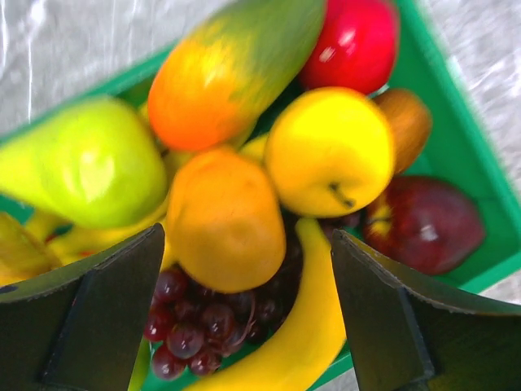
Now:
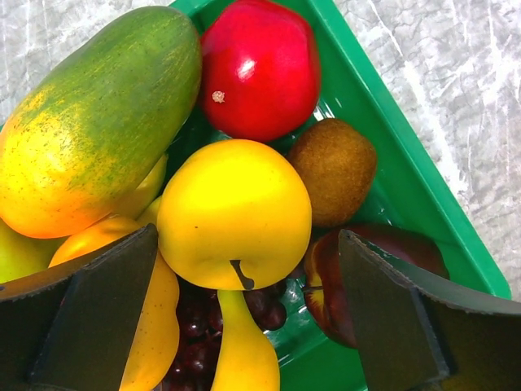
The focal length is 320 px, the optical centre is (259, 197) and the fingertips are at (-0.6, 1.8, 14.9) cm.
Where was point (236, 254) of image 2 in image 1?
[338, 177]
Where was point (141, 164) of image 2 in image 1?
[273, 94]
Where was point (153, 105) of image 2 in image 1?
[294, 46]
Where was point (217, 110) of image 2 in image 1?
[320, 69]
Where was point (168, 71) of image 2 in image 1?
[308, 21]
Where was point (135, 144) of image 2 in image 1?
[276, 75]
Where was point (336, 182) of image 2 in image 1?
[401, 137]
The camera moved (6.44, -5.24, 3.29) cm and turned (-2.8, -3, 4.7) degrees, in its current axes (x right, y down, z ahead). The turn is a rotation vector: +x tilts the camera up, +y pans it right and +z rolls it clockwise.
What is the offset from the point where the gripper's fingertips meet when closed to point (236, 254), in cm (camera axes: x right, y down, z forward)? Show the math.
Match in image 1: (338, 177)
Lens distortion: small
Without the rotation = (338, 177) rotated by (2.8, 3, -4.7) degrees = (354, 154)
Parallax in x = 354 - 236 = 118 px
Pixels from centre = 354 - 259 = 95 px
Depth = (focal length * move right - pixels from centre * move ahead) / parallax = (320 * 6.44 - 95 * 3.29) / 118 = (2060.8 - 312.55) / 118 = 1748.25 / 118 = 14.8 cm
Right of the camera = (x - centre x) * depth / focal length = (236 - 259) * 14.8 / 320 = -1.1 cm
Down from the camera = (y - centre y) * depth / focal length = (254 - 197) * 14.8 / 320 = 2.6 cm
From the fingertips = (right, down, depth) - fingertips = (-1.1, 2.6, 14.8) - (-0.6, 1.8, 14.9) = (-0.5, 0.8, -0.1) cm
Would closing now pinch that exact spot? yes
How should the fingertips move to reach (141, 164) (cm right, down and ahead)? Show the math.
Match in image 1: (273, 94)
Lens distortion: small
Without the rotation = (273, 94) rotated by (2.8, 3, -4.7) degrees = (281, 75)
Parallax in x = 281 - 141 = 140 px
Pixels from centre = 281 - 259 = 22 px
Depth = (focal length * move right - pixels from centre * move ahead) / parallax = (320 * 6.44 - 22 * 3.29) / 140 = (2060.8 - 72.38) / 140 = 1988.42 / 140 = 14.2 cm
Right of the camera = (x - centre x) * depth / focal length = (141 - 259) * 14.2 / 320 = -5.2 cm
Down from the camera = (y - centre y) * depth / focal length = (164 - 197) * 14.2 / 320 = -1.5 cm
From the fingertips = (right, down, depth) - fingertips = (-5.2, -1.5, 14.2) - (-0.6, 1.8, 14.9) = (-4.6, -3.3, -0.7) cm
Would closing now pinch that exact spot? no
